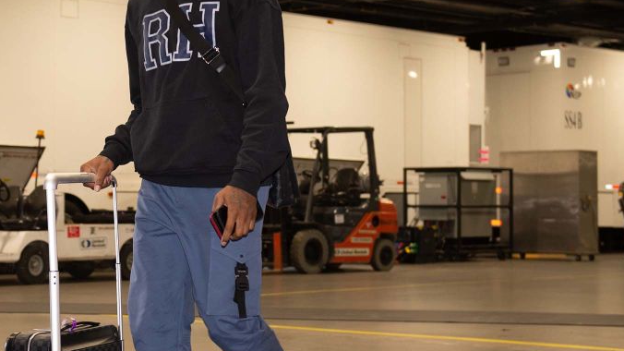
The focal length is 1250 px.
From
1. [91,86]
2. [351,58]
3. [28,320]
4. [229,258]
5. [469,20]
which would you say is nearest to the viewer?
[229,258]

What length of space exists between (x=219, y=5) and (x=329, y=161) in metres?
16.0

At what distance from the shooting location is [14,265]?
15.4 m

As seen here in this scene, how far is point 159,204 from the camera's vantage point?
3.92 m

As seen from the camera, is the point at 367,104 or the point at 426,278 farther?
the point at 367,104

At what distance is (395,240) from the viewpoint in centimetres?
2015

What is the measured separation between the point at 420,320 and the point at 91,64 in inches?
324

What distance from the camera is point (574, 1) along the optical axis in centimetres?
2950

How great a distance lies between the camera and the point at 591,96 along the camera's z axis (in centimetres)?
2613

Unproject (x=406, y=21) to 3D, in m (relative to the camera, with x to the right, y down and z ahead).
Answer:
(2.52, -4.12, 33.79)

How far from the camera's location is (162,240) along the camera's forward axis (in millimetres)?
3892

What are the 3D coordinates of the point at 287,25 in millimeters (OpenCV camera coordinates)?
(-402, -2448, 20395)

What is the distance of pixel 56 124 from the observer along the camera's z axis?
1697 centimetres

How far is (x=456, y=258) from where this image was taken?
76.1ft

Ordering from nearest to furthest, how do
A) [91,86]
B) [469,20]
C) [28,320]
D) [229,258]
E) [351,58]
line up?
[229,258]
[28,320]
[91,86]
[351,58]
[469,20]

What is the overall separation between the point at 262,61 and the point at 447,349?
5.16 m

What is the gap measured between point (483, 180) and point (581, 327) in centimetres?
1355

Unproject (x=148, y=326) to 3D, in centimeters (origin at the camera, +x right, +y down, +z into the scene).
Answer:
(-50, 47, 381)

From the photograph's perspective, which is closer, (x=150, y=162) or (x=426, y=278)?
(x=150, y=162)

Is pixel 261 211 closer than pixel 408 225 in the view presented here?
Yes

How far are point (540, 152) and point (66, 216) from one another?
10655mm

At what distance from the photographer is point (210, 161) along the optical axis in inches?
151

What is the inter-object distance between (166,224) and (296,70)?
1657 centimetres
